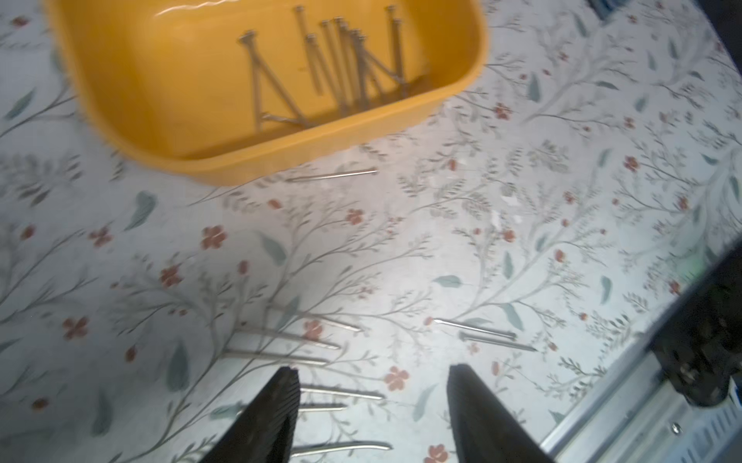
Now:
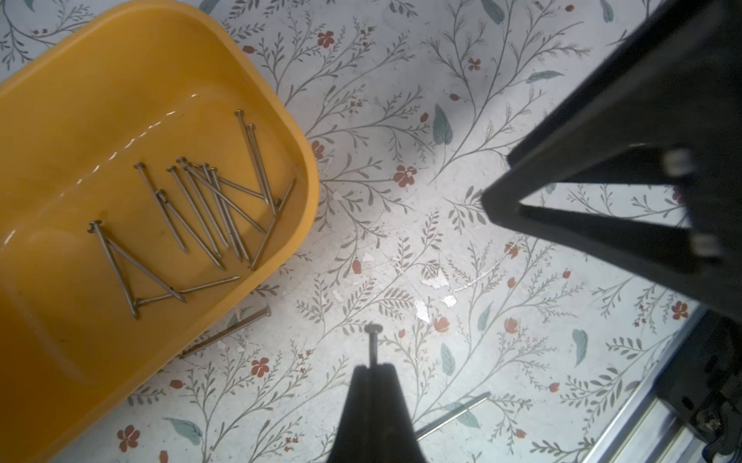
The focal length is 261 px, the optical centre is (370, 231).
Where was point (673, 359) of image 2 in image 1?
[666, 323]
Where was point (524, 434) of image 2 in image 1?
[556, 348]
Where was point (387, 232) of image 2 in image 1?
[481, 147]
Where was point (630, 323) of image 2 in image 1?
[641, 285]
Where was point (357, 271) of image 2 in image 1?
[452, 168]
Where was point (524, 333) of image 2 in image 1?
[567, 265]
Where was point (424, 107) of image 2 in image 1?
[524, 70]
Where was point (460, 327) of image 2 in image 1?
[522, 243]
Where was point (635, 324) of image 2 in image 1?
[644, 287]
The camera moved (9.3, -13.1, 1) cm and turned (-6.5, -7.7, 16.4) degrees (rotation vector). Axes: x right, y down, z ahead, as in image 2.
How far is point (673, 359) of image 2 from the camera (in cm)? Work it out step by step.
Match in image 1: (666, 323)
Lens distortion: small
Corrected for the turn = (666, 323) rotated by (6.5, 7.7, -16.4) degrees = (768, 199)
Shift in y = 199 - 359 = -160 px
Pixels from centre = 199 - 231 = -32 px
Depth = (focal length × move down - pixels from centre × move ahead) / shift = (261 × (-13.1) - (-32) × 1) / (-160) = (-3419.1 - (-32)) / (-160) = -3387.1 / (-160) = 21.2 cm
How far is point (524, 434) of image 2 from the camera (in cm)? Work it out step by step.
Match in image 1: (556, 348)
Lens distortion: small, but non-square pixels can throw off triangulation
Estimated depth ≈ 20.3 cm
